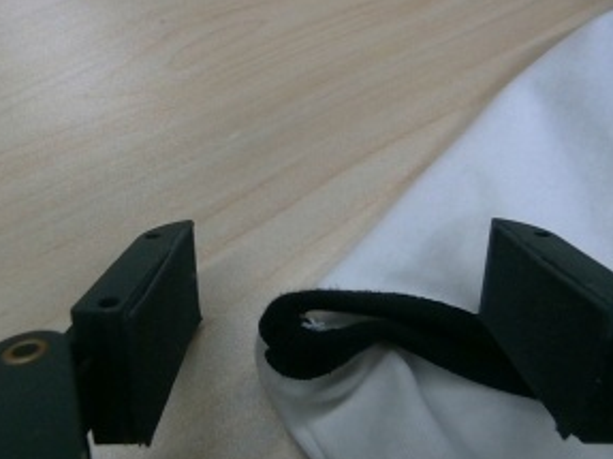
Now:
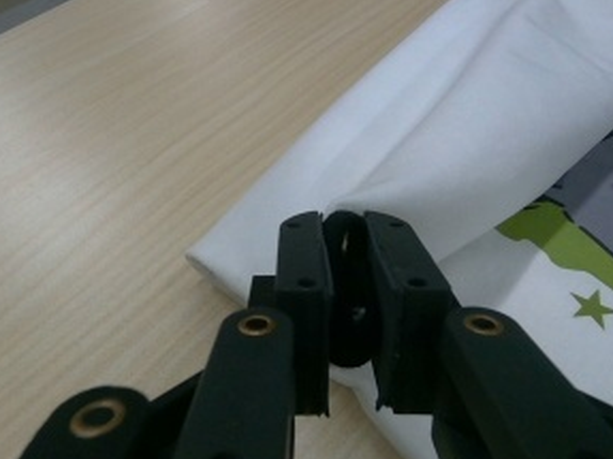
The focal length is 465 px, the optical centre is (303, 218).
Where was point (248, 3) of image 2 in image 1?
out of view
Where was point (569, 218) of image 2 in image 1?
out of view
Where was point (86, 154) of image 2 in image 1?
[195, 131]
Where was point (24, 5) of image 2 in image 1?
out of view
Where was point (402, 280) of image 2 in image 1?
on the gripper
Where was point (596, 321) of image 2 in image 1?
out of view
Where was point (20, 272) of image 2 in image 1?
hidden
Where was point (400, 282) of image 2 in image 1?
on the gripper
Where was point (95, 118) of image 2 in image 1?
[213, 57]
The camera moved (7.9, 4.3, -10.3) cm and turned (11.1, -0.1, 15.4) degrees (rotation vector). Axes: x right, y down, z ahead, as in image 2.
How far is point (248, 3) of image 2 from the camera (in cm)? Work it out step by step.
Same point in image 1: out of view, so can't triangulate
Depth by eye ≈ 32.4 cm
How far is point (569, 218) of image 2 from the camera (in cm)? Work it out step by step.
Same point in image 1: out of view, so can't triangulate
Depth by eye ≈ 17.0 cm
